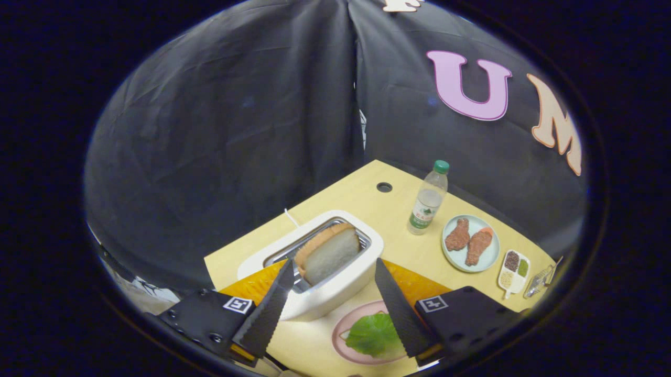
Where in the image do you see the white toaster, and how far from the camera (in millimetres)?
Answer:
(335, 285), 181 mm
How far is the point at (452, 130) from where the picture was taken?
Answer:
Approx. 486 mm.
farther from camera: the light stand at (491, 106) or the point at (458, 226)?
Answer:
Not in view.
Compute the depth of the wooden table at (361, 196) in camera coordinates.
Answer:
Approx. 557 mm.
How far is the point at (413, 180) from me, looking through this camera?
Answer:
Approx. 622 mm.
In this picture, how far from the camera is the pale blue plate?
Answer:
Approx. 339 mm.
